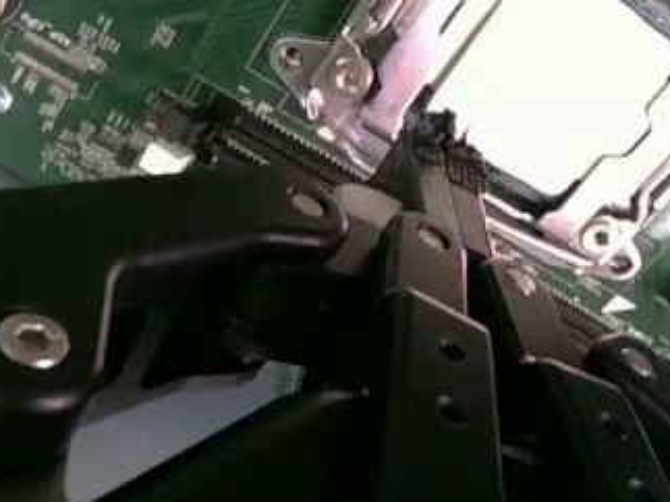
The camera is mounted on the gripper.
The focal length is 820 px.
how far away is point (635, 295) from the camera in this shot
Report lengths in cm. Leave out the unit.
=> 20.5
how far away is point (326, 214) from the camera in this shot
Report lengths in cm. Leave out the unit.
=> 11.3
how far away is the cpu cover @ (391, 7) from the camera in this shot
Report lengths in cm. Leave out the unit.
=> 16.5
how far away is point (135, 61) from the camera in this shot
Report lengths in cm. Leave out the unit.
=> 18.2
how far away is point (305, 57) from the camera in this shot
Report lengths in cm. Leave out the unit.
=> 17.7
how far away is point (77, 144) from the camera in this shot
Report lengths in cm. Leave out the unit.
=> 19.4
